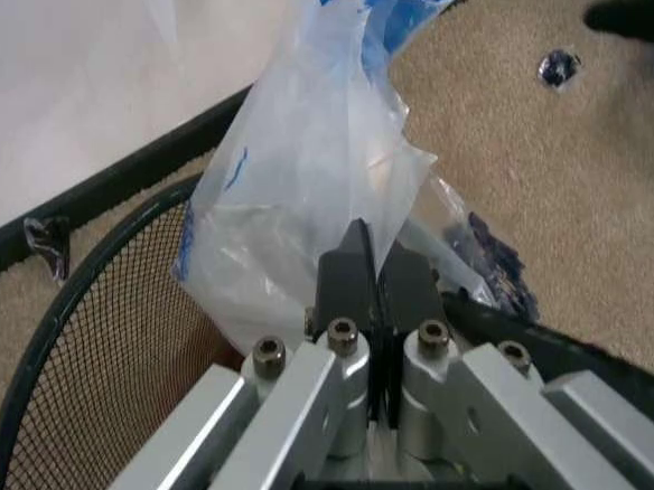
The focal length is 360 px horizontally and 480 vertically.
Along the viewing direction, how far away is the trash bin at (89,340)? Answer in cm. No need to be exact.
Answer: It's 43cm away.
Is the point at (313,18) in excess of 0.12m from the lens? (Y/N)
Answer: Y
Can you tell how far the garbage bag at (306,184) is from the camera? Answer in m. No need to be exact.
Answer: I'd say 0.15m.
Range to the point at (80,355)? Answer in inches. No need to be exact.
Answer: Roughly 17in from the viewpoint.
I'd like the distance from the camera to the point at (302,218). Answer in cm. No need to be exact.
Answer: I'd estimate 15cm.
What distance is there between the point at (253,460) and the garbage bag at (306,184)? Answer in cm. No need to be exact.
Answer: I get 10cm.
